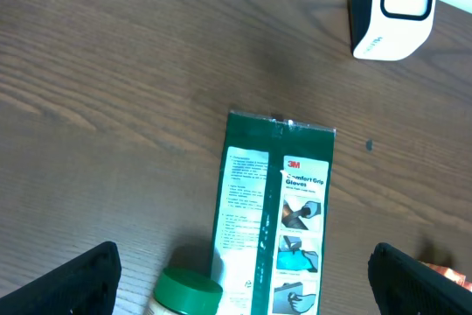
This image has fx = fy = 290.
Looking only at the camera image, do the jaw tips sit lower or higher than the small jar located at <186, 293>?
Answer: Higher
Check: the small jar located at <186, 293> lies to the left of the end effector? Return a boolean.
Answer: True
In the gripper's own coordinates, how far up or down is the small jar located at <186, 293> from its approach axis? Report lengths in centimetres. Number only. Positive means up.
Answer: -14.9
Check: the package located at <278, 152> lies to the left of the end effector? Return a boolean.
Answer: False
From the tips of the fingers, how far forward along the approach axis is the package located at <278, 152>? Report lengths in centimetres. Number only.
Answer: 24.9
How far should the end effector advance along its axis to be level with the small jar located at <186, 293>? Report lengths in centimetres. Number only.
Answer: 10.4
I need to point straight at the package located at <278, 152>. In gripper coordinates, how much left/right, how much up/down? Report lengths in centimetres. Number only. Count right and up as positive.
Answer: [4.4, -7.7]
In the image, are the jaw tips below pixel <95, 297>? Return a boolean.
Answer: False
